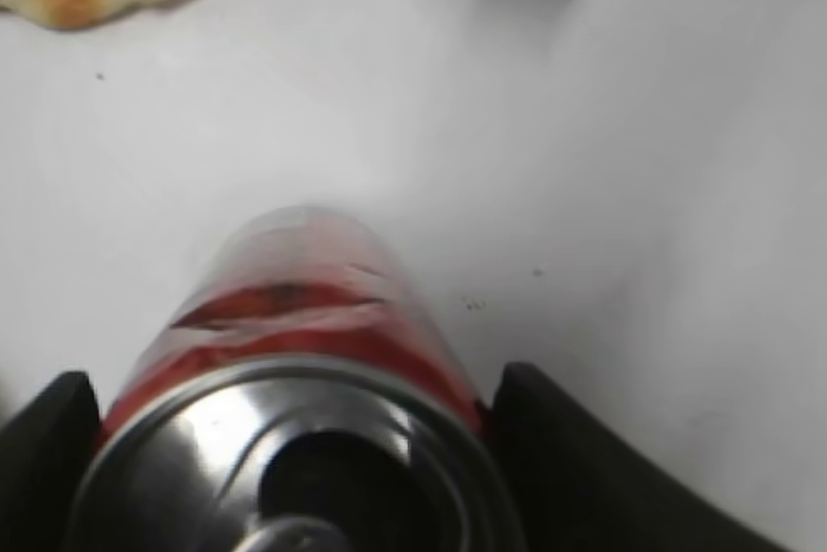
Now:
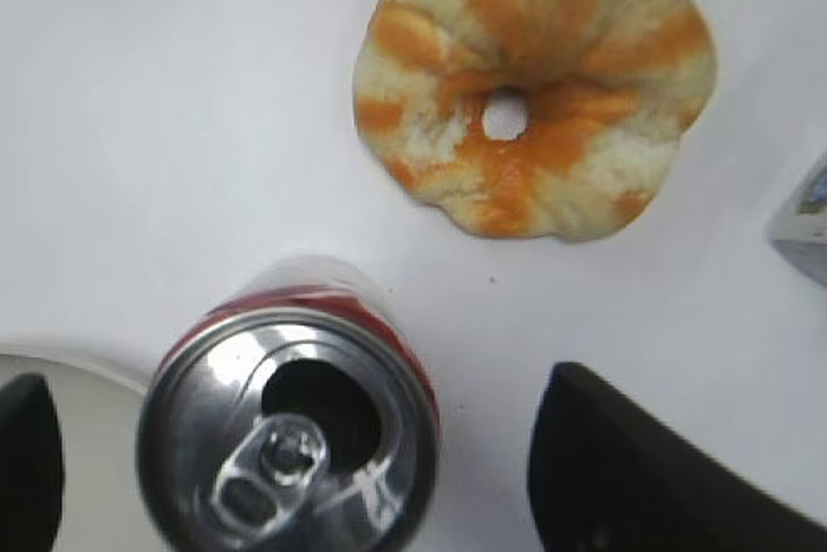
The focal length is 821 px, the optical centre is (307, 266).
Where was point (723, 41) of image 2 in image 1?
out of view
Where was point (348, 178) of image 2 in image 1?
out of view
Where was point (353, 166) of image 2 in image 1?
out of view
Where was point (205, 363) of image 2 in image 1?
moved
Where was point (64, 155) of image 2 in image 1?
out of view
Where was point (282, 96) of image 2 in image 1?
out of view
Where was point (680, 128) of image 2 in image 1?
out of view
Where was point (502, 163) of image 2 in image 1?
out of view
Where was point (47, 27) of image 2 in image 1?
out of view
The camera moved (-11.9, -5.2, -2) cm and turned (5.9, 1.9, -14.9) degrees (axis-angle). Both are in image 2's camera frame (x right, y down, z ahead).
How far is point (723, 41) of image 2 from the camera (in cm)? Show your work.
In image 1: out of view, so can't triangulate
Depth by eye ≈ 26.4 cm
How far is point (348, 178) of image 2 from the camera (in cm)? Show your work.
In image 1: out of view, so can't triangulate
Depth by eye ≈ 27.4 cm
